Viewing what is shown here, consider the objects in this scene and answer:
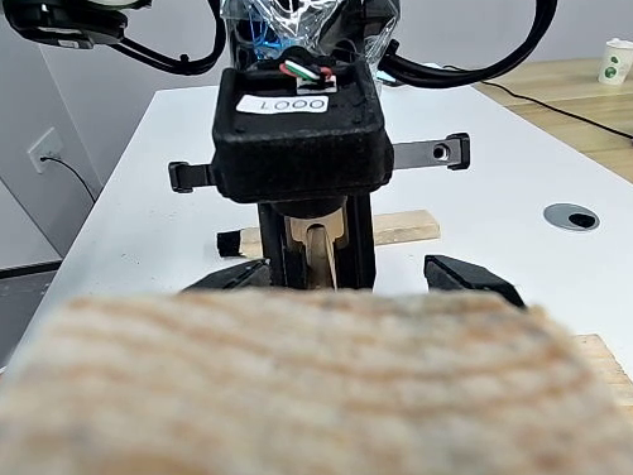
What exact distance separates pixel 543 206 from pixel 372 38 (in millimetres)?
377

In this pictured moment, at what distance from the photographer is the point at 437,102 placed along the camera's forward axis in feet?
2.482

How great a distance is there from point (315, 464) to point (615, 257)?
1.373ft

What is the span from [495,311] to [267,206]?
0.364 feet

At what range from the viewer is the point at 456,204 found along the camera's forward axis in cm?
46.3

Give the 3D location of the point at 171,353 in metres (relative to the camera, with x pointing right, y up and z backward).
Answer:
(-0.025, -0.020, -0.066)

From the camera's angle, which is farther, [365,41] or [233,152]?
[365,41]

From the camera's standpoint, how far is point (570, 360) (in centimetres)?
6.5

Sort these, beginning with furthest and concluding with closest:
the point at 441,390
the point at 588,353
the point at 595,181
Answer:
1. the point at 595,181
2. the point at 588,353
3. the point at 441,390

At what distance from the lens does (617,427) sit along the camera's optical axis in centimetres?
5.4

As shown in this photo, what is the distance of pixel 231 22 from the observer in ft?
0.523

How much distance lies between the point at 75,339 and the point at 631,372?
1.104 ft

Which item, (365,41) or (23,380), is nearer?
(23,380)

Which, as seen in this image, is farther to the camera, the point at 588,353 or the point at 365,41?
the point at 588,353

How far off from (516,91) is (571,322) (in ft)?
2.258

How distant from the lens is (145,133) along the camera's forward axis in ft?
2.607

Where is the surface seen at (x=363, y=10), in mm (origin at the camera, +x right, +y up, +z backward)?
(18, 84, -147)

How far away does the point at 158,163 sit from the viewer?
66.0 centimetres

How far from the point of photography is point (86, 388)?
2.36 inches

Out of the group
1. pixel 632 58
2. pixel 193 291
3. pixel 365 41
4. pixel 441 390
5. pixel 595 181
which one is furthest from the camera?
pixel 632 58

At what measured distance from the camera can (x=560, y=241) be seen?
38.3cm

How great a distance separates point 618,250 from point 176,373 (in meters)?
0.439

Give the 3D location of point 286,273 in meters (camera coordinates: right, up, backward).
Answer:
(-0.013, -0.016, -0.171)
